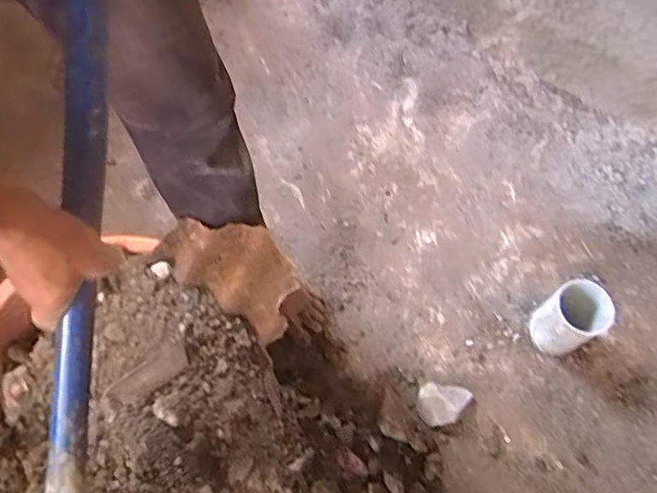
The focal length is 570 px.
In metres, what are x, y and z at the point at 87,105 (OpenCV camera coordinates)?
(-0.196, -0.115, 0.466)

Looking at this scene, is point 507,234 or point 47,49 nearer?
point 507,234

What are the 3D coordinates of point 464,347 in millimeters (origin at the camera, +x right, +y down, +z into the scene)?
(231, 172, 976)

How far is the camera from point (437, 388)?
3.015 ft

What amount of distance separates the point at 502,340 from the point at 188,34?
27.16 inches

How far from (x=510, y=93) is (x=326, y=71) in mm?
390

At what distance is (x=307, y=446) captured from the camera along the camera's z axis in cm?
86.4

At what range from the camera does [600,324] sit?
837 millimetres

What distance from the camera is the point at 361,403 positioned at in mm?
936

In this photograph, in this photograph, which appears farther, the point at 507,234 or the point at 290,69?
the point at 290,69

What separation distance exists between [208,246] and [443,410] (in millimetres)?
443

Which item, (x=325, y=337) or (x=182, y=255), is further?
(x=325, y=337)

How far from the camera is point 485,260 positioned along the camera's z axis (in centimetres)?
104.3

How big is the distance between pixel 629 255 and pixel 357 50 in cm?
69.7

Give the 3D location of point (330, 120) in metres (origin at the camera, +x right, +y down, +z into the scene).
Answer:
(0.004, -0.262, 1.193)

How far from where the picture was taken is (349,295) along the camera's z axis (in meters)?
1.04

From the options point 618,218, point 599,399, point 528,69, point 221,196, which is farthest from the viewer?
point 528,69

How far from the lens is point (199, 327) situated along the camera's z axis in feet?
2.81

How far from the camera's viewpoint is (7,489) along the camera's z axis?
78.8cm

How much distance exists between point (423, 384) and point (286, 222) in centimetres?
38.9

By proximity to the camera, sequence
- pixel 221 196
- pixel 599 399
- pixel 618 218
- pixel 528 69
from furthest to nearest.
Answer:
pixel 528 69 → pixel 618 218 → pixel 599 399 → pixel 221 196

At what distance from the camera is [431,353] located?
3.206 feet

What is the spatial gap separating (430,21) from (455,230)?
471mm
